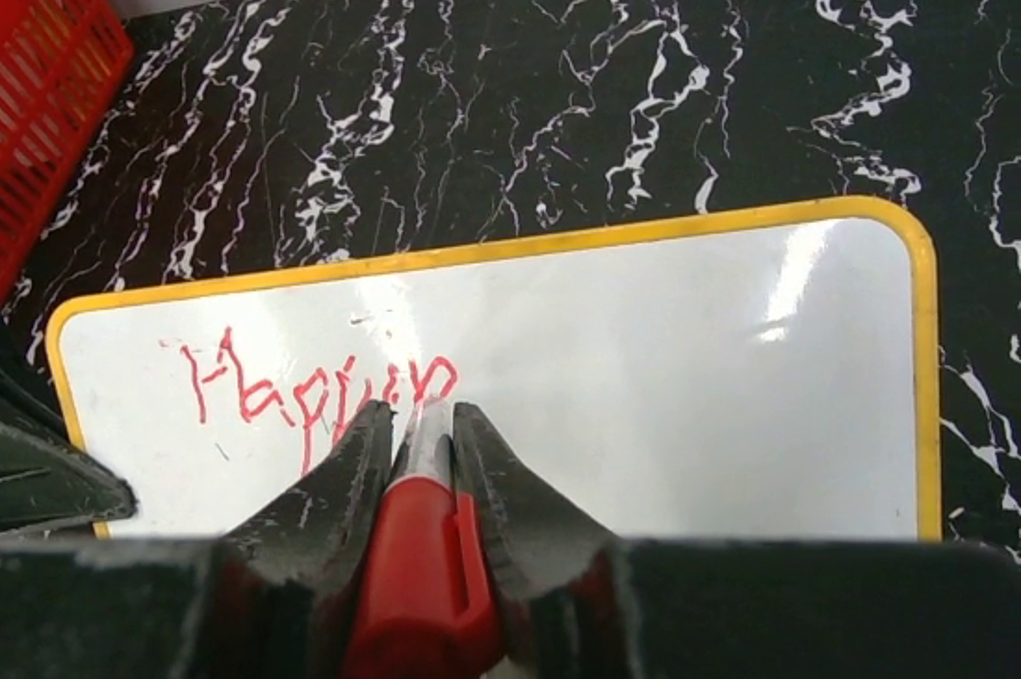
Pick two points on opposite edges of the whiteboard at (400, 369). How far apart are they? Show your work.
True span ~ 30.1 cm
Edges: (52, 369), (936, 369)
Span in the image = 936 - 52 = 884 px
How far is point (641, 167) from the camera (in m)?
0.43
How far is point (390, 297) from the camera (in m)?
0.24
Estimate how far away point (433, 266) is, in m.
0.23
